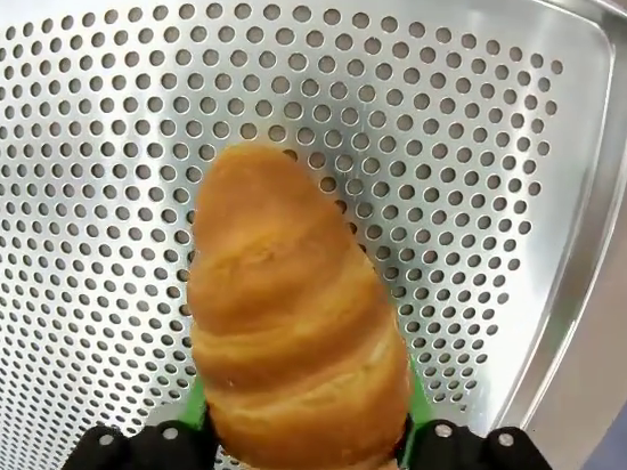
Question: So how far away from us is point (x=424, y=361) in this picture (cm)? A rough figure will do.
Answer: 15 centimeters

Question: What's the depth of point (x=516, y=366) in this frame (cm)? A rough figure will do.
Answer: 15 centimeters

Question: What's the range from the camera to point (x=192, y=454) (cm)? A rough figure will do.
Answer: 9 centimeters

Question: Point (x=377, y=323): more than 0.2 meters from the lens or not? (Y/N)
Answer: N

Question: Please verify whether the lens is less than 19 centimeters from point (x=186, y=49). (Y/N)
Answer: Y

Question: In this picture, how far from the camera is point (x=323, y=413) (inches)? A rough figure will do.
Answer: 4 inches

